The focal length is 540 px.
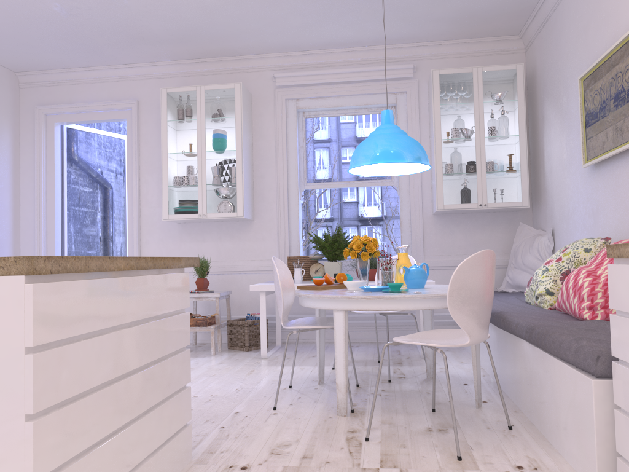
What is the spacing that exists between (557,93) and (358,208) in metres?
4.63

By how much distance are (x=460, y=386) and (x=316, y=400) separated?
935 millimetres

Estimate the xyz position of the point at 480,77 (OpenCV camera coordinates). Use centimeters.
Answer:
(152, -145, 497)

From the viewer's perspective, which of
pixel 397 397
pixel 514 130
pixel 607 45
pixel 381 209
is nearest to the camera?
pixel 397 397

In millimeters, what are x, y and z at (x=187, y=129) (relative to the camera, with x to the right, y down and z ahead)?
(-1234, -1037, 5299)

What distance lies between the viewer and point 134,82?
581cm

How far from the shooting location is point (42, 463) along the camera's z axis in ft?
4.23

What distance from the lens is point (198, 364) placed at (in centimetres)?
440

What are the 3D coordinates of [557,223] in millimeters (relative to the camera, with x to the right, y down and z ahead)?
(2011, -104, 4509)

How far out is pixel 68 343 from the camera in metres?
1.43

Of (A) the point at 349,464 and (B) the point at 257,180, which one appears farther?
(B) the point at 257,180

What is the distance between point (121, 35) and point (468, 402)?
432 centimetres

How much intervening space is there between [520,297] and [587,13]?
6.88 ft

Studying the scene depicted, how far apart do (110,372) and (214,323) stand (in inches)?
133

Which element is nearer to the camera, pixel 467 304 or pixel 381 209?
pixel 467 304

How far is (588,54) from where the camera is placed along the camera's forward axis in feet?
12.3

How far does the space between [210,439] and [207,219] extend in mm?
3064

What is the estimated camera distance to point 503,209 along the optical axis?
4990 mm

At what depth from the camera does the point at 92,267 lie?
60.6 inches

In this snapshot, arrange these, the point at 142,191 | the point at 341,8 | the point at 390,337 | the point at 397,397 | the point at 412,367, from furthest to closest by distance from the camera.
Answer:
the point at 142,191 → the point at 390,337 → the point at 341,8 → the point at 412,367 → the point at 397,397

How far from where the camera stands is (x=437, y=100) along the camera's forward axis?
5.01 m

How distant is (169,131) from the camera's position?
5.32 metres

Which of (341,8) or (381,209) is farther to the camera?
(381,209)
